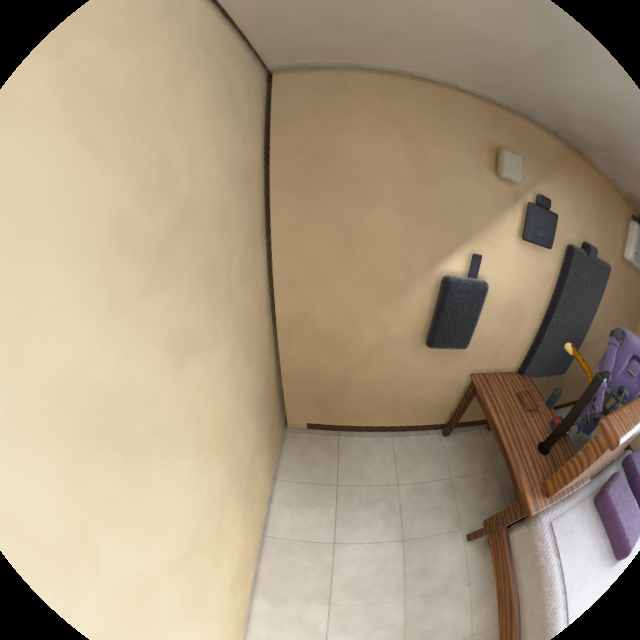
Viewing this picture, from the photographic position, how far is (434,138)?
860 millimetres

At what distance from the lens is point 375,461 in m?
1.749

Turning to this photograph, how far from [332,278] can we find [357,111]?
3.038 ft

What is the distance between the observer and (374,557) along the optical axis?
3.346 feet

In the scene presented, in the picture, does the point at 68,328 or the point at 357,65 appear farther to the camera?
the point at 357,65

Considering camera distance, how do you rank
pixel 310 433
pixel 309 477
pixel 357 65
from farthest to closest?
1. pixel 310 433
2. pixel 309 477
3. pixel 357 65

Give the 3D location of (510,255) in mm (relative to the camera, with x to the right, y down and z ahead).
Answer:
(1189, -403, 1112)

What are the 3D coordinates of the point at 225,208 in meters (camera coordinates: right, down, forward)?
(-0.333, -0.392, 0.729)

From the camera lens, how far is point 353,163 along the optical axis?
0.986 meters

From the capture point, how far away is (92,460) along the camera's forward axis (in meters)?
0.222

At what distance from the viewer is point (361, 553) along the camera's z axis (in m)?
1.057

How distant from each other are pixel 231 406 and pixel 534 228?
1.874 metres

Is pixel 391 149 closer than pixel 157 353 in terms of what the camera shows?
No

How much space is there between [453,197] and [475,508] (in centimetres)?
227.9

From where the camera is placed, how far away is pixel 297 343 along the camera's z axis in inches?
61.18

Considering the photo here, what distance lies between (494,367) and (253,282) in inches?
74.53

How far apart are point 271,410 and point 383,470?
42.29 inches

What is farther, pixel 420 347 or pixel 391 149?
pixel 420 347

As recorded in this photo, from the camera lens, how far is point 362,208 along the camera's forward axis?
43.35 inches

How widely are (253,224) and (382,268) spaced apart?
0.714 metres

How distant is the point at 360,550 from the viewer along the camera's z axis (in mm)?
1079

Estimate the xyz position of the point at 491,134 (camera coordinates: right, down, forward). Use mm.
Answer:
(941, -1018, 772)

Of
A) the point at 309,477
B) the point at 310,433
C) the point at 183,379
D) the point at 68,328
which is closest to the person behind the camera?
the point at 68,328
